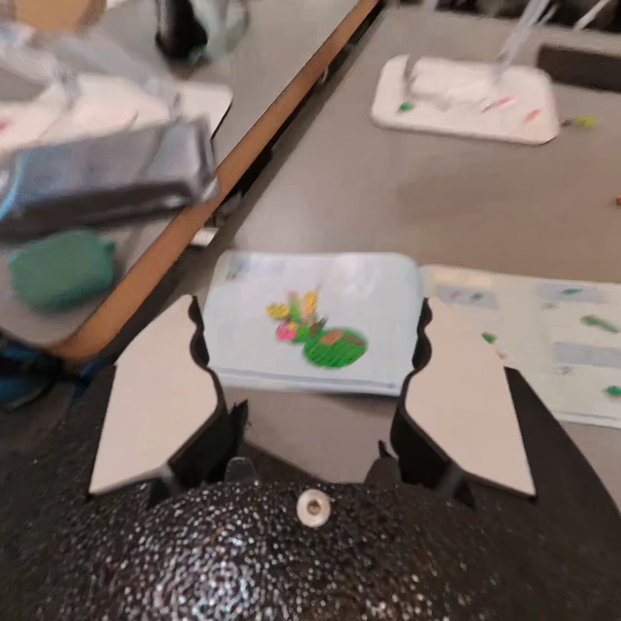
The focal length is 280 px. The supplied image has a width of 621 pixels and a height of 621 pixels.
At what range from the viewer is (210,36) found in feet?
1.27

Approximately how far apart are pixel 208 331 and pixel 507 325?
25.6 cm

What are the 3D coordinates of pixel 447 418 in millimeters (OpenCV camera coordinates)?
(34, 27, 69)

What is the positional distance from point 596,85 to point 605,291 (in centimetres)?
35.6

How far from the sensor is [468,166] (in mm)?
329

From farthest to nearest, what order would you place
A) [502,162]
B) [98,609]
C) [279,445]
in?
[502,162]
[279,445]
[98,609]

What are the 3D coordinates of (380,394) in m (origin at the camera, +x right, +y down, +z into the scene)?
(0.054, 0.066, 0.218)

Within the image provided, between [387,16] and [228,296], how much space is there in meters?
0.60

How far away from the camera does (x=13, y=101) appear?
328 millimetres

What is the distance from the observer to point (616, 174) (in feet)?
1.04

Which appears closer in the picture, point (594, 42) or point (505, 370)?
point (505, 370)

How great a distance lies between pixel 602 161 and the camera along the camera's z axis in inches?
12.84

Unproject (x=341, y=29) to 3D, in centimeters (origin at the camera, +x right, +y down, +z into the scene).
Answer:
(4.4, -40.0, 40.3)

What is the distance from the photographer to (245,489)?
5.1cm

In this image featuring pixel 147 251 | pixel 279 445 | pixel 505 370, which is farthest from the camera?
pixel 147 251

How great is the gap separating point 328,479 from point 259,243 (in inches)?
8.54

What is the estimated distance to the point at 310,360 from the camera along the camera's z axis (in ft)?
0.75

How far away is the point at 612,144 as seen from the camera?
1.113ft

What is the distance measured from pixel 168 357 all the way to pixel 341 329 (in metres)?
0.17

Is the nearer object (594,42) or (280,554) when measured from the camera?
(280,554)

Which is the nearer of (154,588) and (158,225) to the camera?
(154,588)

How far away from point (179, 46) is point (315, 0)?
0.24m

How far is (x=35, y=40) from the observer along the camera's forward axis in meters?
0.36
